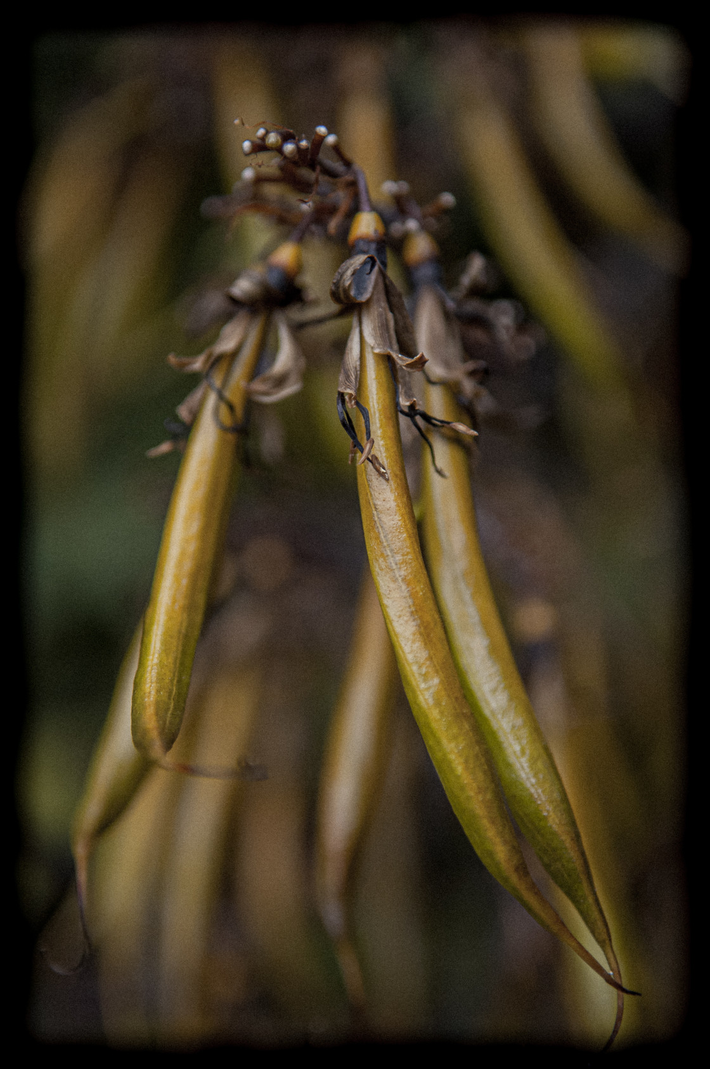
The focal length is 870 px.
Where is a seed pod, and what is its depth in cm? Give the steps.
Position in the image: (495, 663)
Edges: (420, 305), (618, 1026)
Size in pixels = √((618 - 420)² + (1026 - 305)²) = 748 px
Actual size ≈ 7.5 cm
Distance = focal length · actual size / size in pixels = 870 · 7.5 / 748 = 8.7 cm
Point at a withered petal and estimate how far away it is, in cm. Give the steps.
Position in the image: (280, 368)
Edges: (269, 403), (284, 316)
Size in pixels = √((284 - 269)² + (403 - 316)²) = 88 px
Actual size ≈ 1.0 cm
Distance = focal length · actual size / size in pixels = 870 · 1.0 / 88 = 9.9 cm
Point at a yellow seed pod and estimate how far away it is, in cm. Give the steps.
Position in the image: (191, 556)
Edges: (146, 752), (258, 312)
Size in pixels = √((258 - 146)² + (752 - 312)²) = 454 px
Actual size ≈ 4.8 cm
Distance = focal length · actual size / size in pixels = 870 · 4.8 / 454 = 9.2 cm
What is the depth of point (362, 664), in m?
0.119
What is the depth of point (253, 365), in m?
0.099
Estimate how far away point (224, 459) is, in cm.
9.7
